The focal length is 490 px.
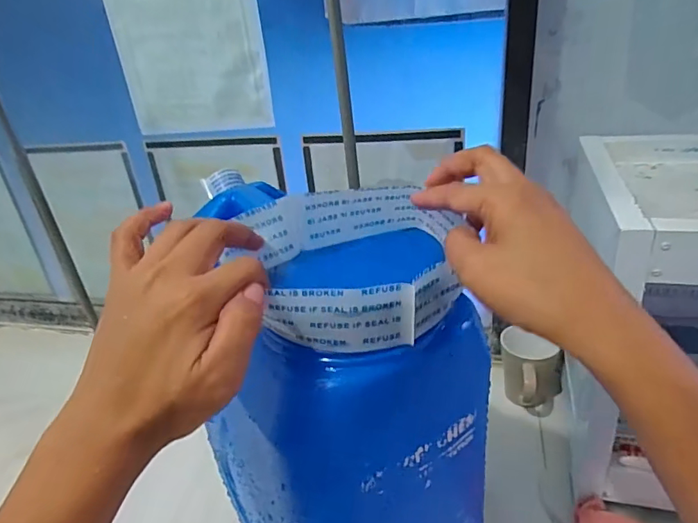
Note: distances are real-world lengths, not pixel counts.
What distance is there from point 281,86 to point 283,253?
0.478 m

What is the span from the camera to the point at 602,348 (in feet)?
0.725

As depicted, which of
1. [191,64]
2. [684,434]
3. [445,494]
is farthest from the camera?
[191,64]

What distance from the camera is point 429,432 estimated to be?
0.312m

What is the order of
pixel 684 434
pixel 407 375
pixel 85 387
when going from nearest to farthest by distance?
pixel 684 434 < pixel 85 387 < pixel 407 375

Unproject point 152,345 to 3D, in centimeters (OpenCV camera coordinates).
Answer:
(-8.9, 3.8, 22.3)

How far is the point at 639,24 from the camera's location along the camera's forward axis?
60.0 cm

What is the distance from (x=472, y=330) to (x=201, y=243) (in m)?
0.177

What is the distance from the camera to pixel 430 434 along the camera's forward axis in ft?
1.027

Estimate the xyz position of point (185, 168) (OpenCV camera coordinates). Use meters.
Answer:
(-0.273, -0.156, 0.821)

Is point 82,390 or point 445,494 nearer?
point 82,390

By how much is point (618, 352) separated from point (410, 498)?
0.175 metres

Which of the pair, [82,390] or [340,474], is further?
[340,474]

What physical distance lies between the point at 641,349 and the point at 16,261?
45.53 inches

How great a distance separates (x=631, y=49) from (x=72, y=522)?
2.381 ft

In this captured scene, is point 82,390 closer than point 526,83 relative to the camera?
Yes

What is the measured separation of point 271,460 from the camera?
30.1 centimetres

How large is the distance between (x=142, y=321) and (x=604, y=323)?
0.210 meters

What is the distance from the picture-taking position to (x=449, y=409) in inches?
12.54

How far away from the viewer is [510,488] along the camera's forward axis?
602 mm

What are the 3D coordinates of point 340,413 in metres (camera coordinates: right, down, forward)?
(-0.005, 0.087, 0.282)

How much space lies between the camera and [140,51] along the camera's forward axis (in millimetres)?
728

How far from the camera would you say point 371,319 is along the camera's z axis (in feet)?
0.868
